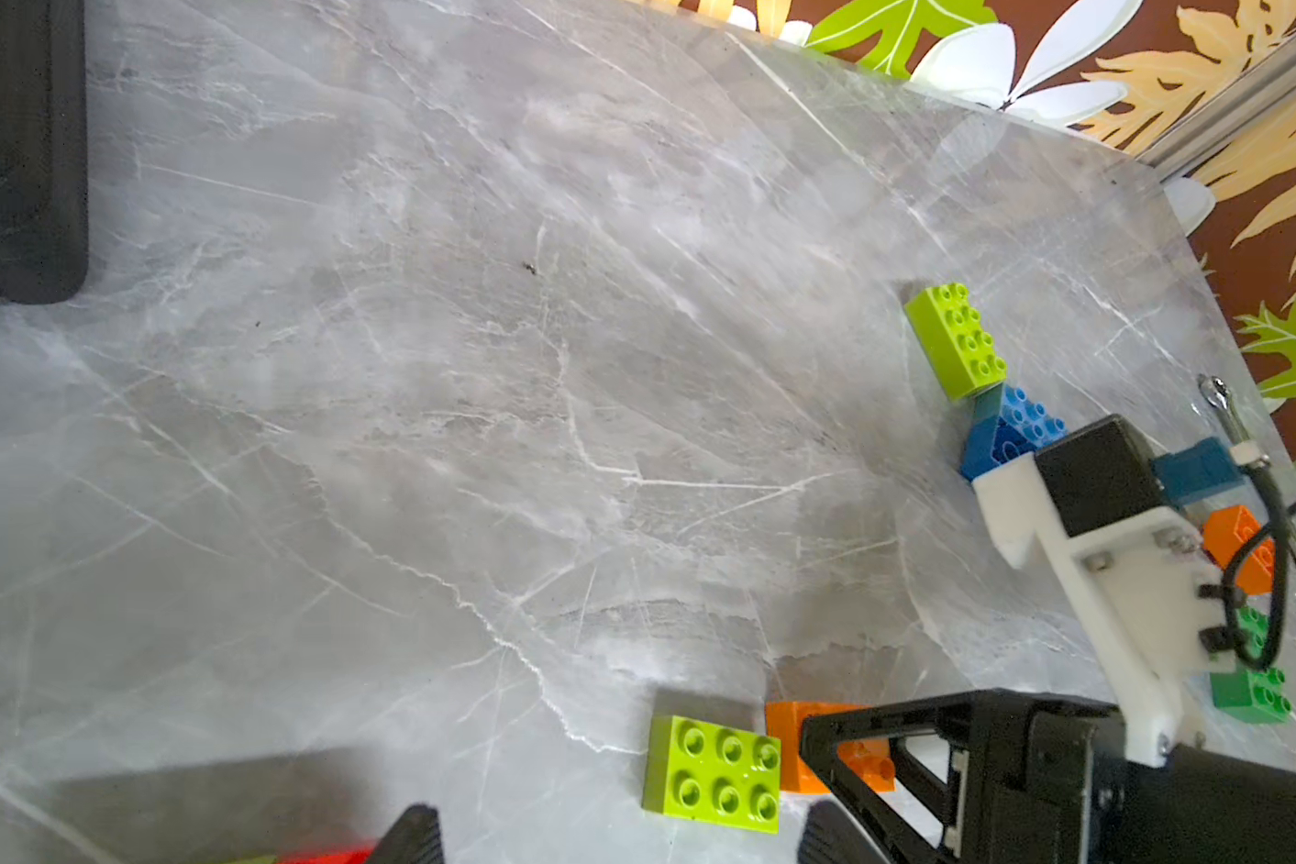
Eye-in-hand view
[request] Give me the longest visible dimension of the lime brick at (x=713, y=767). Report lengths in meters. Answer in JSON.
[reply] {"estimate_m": 0.051}
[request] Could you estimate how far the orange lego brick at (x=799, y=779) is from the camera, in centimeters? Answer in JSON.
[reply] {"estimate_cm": 23.8}
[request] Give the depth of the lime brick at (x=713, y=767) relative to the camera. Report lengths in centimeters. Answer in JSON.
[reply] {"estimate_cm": 22.7}
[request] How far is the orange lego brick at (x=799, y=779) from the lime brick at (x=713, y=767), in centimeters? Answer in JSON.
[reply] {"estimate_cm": 3.8}
